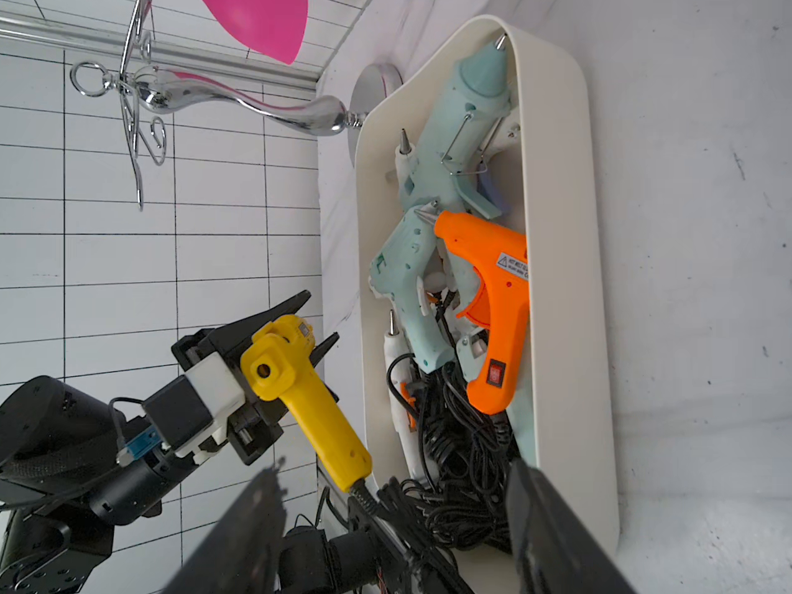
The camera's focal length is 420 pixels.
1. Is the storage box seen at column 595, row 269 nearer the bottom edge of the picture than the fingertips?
no
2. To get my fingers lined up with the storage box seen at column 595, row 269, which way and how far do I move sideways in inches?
right by 5.0 in
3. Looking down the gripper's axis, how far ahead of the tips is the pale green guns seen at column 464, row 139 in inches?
9.5 in
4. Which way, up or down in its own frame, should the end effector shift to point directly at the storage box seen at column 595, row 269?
down
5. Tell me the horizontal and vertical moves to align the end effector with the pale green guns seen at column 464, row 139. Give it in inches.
right by 1.8 in; up by 0.8 in
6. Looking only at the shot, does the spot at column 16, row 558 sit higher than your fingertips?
no
